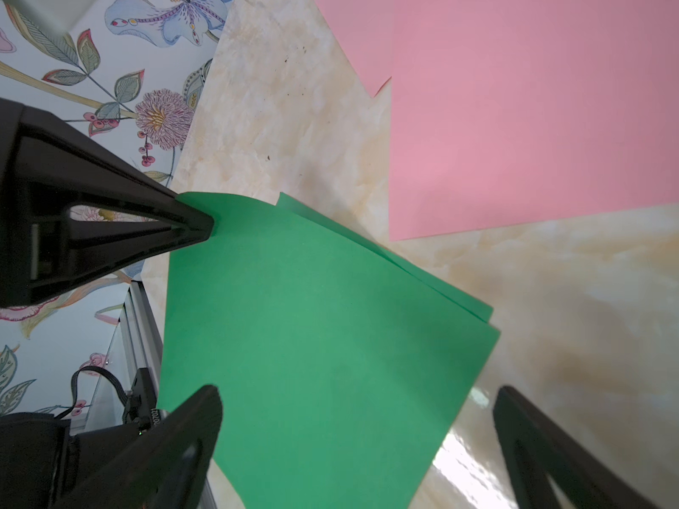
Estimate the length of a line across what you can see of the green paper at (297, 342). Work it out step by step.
Physical span: about 18.2 cm
Edges: (227, 475), (352, 241)
Span in the image = sqrt((352 - 227)^2 + (475 - 241)^2) = 265 px
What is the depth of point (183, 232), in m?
0.148
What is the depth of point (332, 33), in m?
0.240
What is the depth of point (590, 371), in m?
0.096
